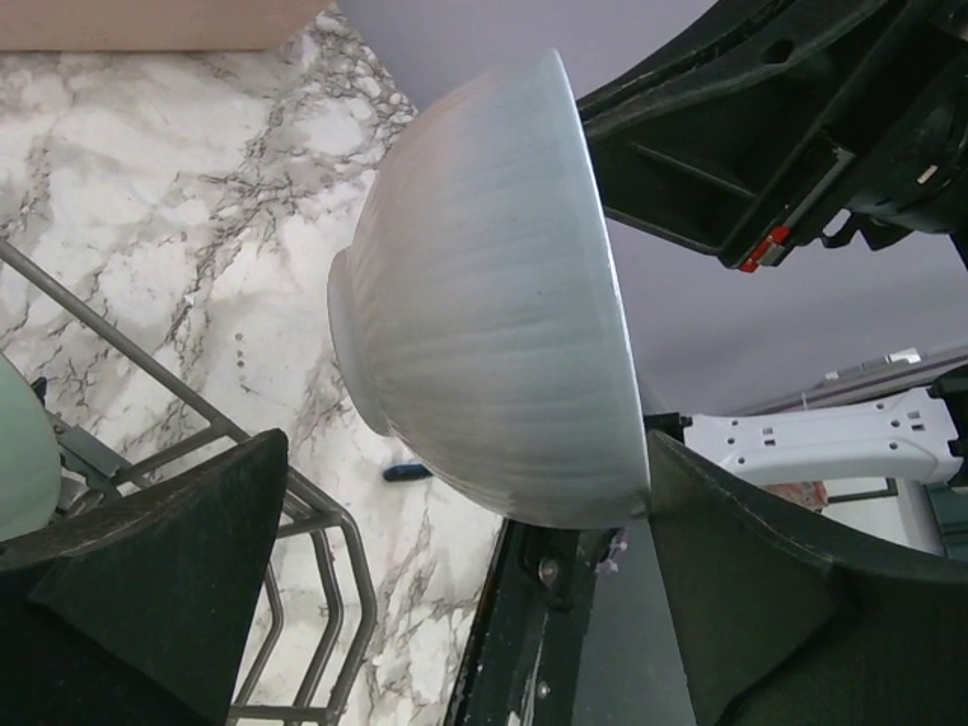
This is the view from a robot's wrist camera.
Straight-line range from the fingertips to the white bowl at pixel column 478, row 318: 4cm.
